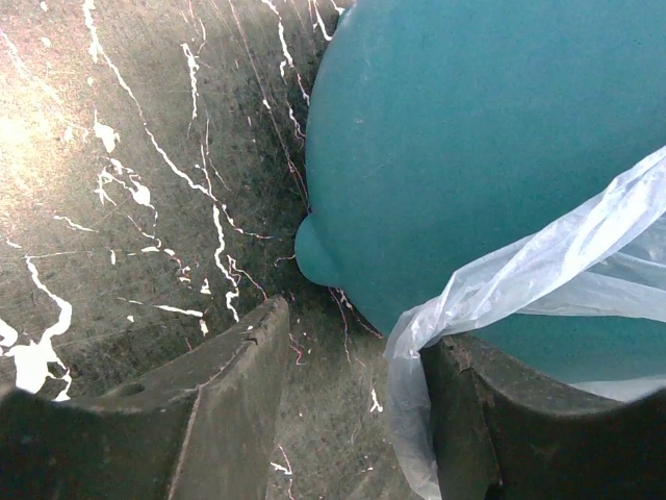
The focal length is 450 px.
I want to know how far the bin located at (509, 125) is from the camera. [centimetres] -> Around 11.1 cm.
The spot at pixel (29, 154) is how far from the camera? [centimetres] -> Around 14.0 cm.
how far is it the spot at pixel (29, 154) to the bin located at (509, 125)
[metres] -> Around 0.139 m.
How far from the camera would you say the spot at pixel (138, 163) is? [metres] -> Around 0.162 m.
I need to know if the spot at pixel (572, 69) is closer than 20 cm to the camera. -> Yep.
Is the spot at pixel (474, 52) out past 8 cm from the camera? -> Yep.
